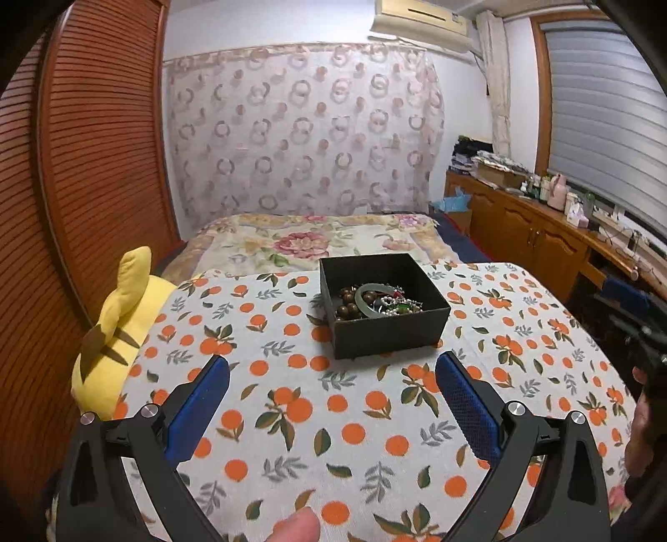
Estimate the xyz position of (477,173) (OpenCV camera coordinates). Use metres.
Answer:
(1.143, -0.876, 1.659)

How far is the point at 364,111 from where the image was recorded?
1718 millimetres

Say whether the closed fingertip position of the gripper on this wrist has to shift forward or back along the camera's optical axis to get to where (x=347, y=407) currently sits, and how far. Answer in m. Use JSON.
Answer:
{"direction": "forward", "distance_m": 0.091}

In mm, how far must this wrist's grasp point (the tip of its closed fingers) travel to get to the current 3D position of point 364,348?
144

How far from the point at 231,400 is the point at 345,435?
11.5 centimetres

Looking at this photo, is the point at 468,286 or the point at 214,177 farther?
the point at 214,177

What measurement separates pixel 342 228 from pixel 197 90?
1.701 metres

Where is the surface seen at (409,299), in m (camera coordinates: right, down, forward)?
(0.109, 0.022, 0.357)

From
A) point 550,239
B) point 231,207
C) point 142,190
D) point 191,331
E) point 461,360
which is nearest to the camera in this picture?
point 461,360

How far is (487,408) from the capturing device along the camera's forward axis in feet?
0.216

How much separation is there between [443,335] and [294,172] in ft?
6.426

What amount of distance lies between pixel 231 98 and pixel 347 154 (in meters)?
1.074

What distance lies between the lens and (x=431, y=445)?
18.3 centimetres

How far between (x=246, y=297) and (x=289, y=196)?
6.088ft

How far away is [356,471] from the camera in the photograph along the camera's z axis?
168mm

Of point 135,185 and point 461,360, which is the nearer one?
point 461,360

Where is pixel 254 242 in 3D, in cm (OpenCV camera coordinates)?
(-37.4, -19.6, 117.4)

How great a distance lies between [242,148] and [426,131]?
5.045 feet

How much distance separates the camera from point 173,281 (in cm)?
81.2

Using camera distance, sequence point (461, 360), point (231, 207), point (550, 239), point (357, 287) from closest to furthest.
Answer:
1. point (461, 360)
2. point (357, 287)
3. point (550, 239)
4. point (231, 207)

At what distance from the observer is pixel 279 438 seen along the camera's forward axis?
19.3cm

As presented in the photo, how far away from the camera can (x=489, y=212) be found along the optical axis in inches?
62.53

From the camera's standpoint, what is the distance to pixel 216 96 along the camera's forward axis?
4.834 feet

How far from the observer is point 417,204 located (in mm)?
2174

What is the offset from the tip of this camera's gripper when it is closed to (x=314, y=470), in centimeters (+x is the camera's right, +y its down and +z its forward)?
(-1.5, 11.7, 3.9)

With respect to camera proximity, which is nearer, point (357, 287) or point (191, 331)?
point (191, 331)

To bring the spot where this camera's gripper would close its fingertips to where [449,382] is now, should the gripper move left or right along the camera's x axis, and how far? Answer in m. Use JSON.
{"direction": "right", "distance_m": 0.049}
